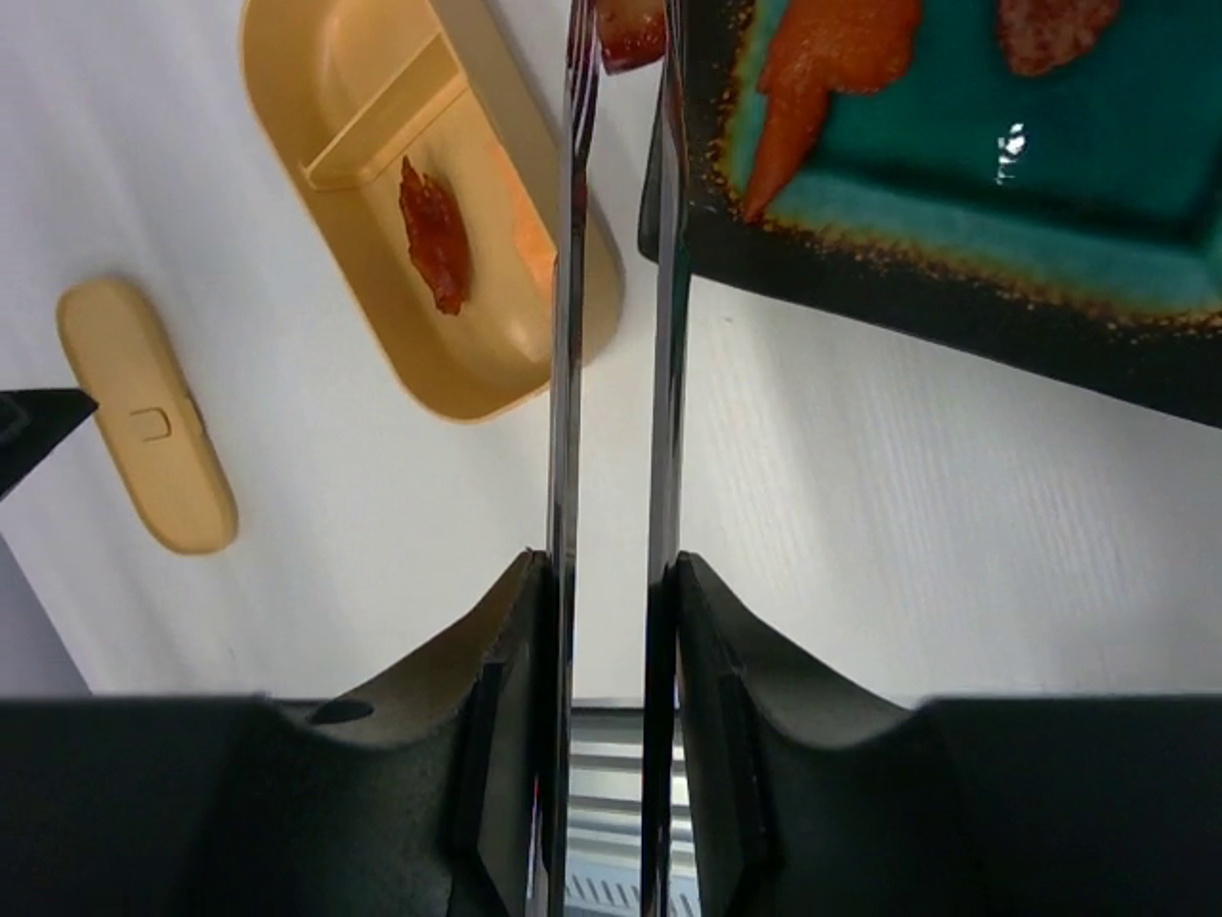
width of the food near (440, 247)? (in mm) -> roughly 23 mm
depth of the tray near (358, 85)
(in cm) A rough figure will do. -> That's 32 cm.
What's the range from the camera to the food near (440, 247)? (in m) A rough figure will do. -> 0.31 m.
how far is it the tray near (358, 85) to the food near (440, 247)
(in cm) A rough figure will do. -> Just about 8 cm.
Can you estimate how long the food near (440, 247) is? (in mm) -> 57 mm.
